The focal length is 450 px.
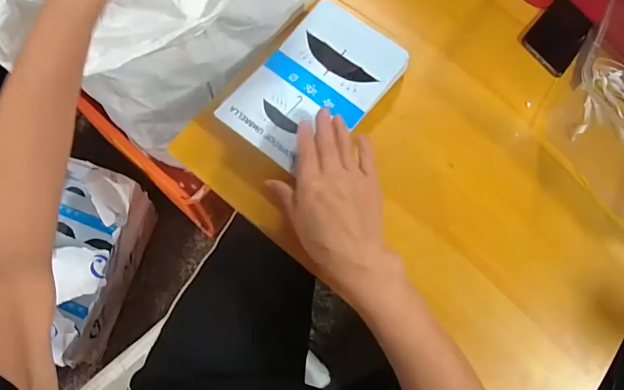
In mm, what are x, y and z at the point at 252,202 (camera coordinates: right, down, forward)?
(-65, 8, 493)

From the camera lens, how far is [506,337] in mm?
476

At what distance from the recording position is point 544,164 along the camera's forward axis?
517 millimetres

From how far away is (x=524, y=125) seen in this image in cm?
53.2

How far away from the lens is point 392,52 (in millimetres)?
490

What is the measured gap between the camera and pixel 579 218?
1.649ft

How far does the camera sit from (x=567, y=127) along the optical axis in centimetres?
53.2

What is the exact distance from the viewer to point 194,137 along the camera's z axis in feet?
1.63

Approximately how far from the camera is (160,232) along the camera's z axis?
3.277 ft

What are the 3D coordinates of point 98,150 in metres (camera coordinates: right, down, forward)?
(-0.529, -0.117, 1.041)

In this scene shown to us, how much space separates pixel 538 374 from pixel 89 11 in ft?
1.88

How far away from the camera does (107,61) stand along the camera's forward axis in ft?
1.25

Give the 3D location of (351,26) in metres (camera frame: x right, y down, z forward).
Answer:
(0.049, -0.194, 0.498)
